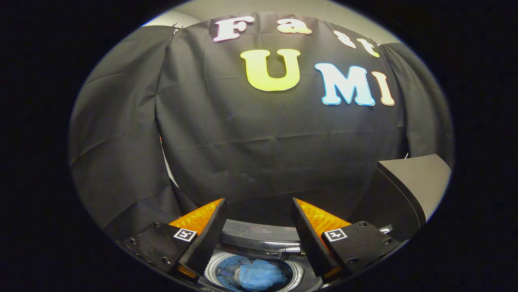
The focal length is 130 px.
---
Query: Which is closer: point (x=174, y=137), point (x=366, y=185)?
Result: point (x=174, y=137)
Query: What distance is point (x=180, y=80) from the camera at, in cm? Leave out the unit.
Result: 50.0
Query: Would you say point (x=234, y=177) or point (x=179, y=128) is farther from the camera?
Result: point (x=234, y=177)
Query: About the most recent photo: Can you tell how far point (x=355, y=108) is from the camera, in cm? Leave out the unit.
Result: 60.6
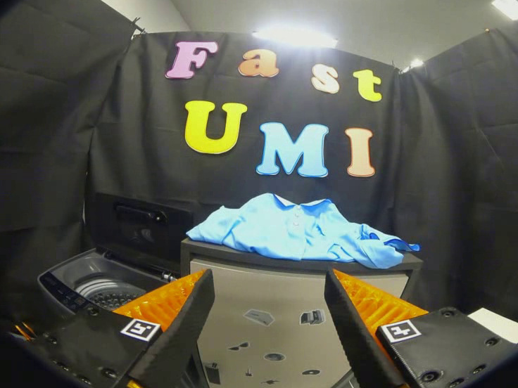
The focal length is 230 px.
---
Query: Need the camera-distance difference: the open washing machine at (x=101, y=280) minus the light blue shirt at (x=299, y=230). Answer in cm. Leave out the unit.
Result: 11.4
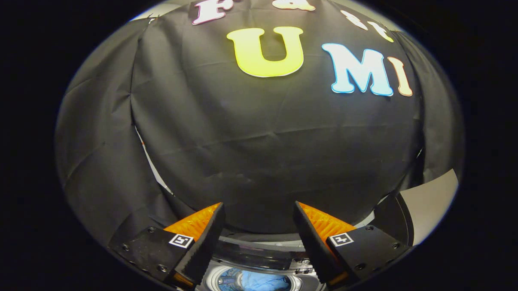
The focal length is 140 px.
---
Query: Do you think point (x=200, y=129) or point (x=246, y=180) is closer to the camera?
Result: point (x=200, y=129)
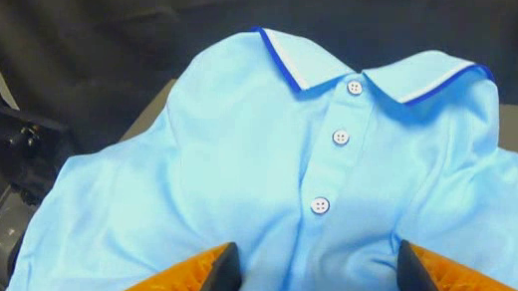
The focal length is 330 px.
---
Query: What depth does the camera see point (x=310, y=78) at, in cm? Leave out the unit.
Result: 21.3
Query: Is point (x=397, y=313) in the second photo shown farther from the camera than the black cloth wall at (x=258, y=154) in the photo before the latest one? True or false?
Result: false
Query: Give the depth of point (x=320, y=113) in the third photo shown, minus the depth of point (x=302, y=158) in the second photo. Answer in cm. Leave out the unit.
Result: -58.0
